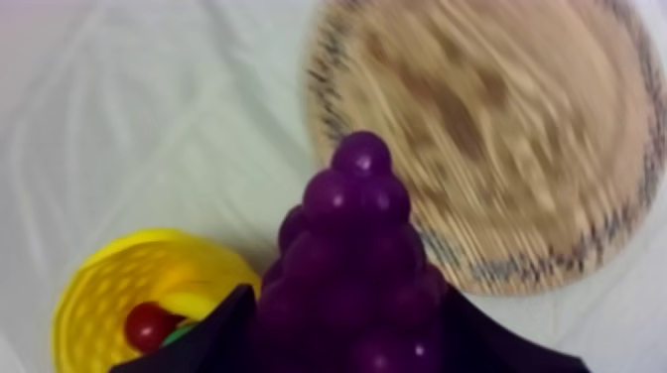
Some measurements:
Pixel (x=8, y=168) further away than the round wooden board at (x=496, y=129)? Yes.
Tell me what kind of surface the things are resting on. They are on a pale, slightly wrinkled cloth.
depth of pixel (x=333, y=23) About 31.6 centimeters.
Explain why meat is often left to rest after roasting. Resting lets the juices settle back through the meat, so less is lost when it is cut.
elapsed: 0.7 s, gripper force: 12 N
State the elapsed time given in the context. 0.7 s
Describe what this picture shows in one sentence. A bunch of shiny purple toy grapes is held by a dark gripper, with a yellow basket holding a red item and other things on the left and a round, light brown board or mat on the right.
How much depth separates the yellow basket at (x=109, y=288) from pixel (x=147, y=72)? About 9.8 centimeters.
